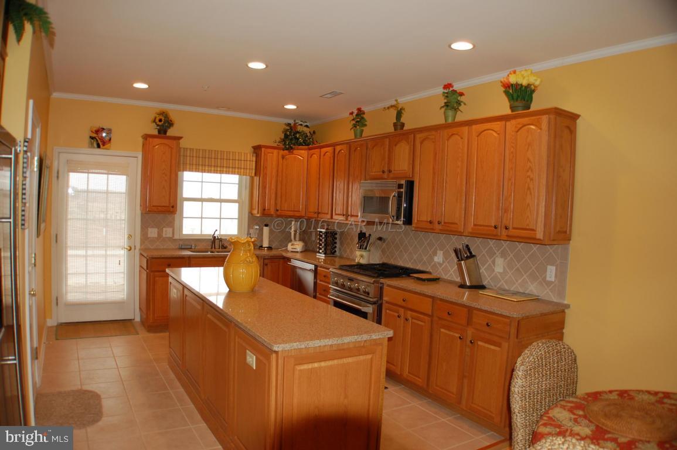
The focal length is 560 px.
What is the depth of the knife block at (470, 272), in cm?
458.0
